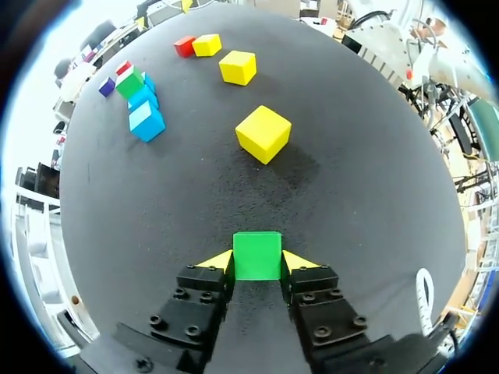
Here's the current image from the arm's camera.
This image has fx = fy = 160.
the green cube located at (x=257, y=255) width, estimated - 2.9 cm
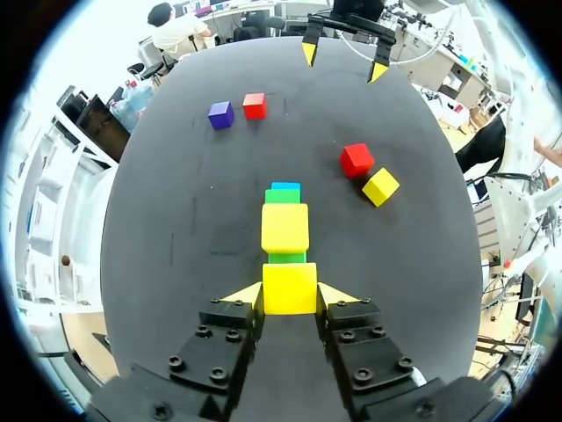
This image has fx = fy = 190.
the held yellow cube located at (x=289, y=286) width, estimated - 3.1 cm
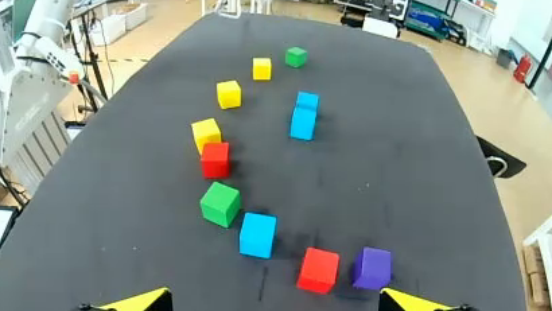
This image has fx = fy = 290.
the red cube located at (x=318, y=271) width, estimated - 3.1 cm
